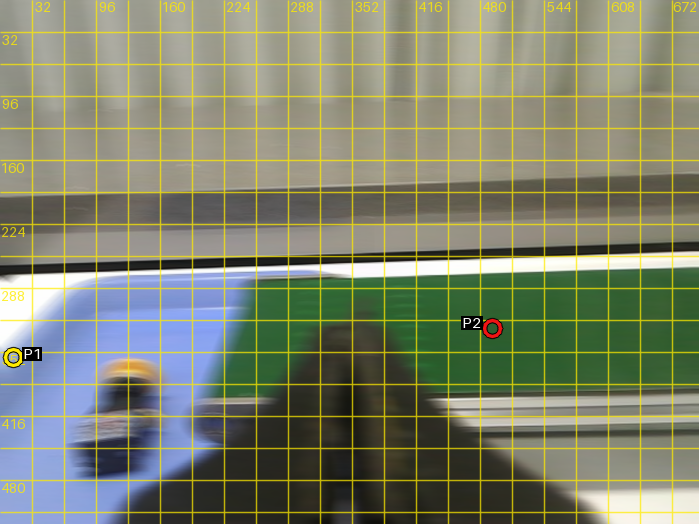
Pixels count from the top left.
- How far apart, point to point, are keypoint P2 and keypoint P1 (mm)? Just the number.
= 360
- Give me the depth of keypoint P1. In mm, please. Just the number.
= 415
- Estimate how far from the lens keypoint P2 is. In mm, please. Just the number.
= 365
